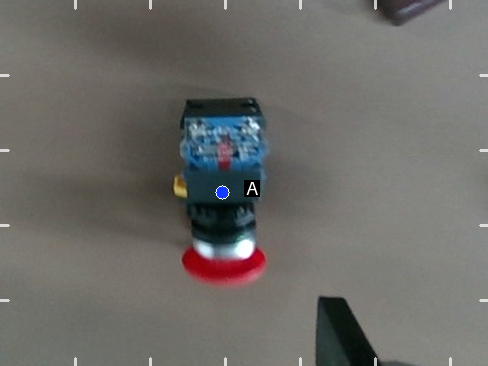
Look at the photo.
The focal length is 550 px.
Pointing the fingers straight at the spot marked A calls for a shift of two centimetres right and two centimetres up.
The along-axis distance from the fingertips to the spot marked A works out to seven centimetres.
